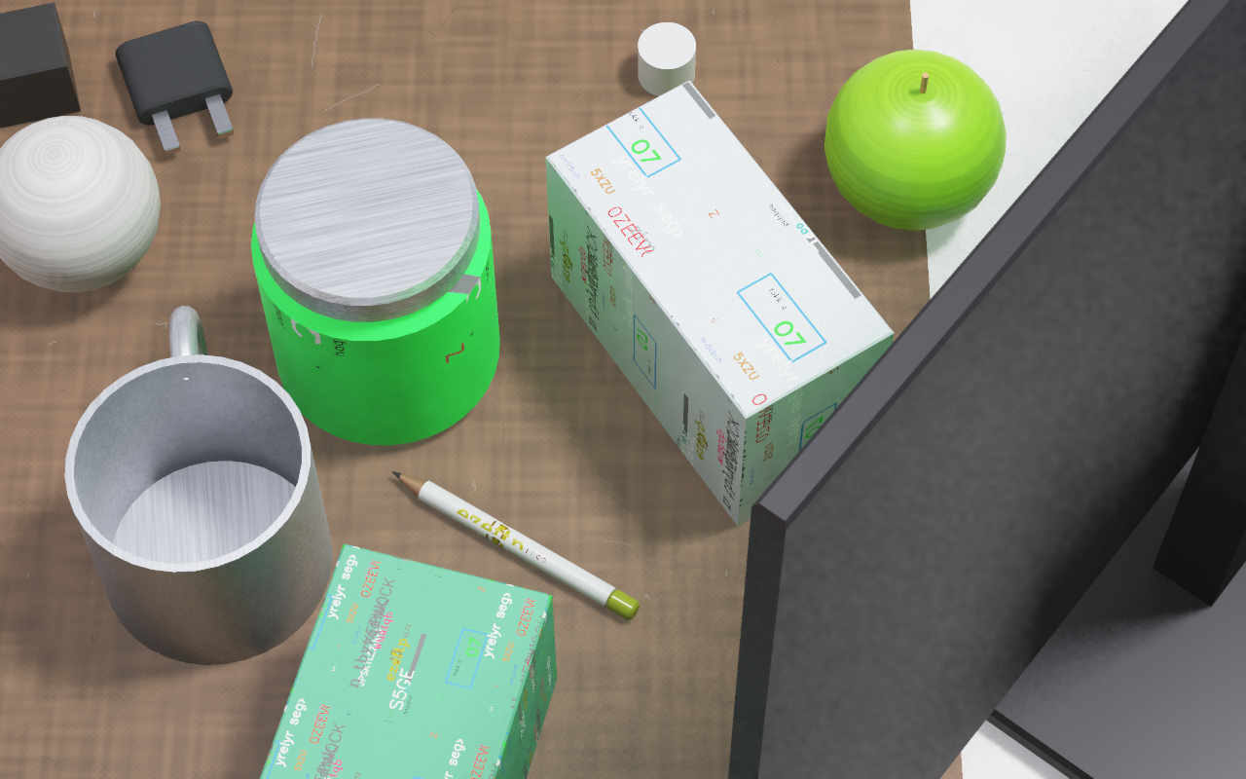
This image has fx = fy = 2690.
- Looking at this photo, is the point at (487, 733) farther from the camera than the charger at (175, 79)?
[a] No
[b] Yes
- [a]
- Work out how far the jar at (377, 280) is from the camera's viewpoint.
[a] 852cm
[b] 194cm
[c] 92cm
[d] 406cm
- [c]
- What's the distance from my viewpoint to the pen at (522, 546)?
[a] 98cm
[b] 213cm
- [a]
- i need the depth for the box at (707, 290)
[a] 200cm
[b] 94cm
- [b]
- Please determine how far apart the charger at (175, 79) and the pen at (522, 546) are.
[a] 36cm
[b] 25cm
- [b]
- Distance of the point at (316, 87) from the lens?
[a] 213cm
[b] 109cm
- [b]
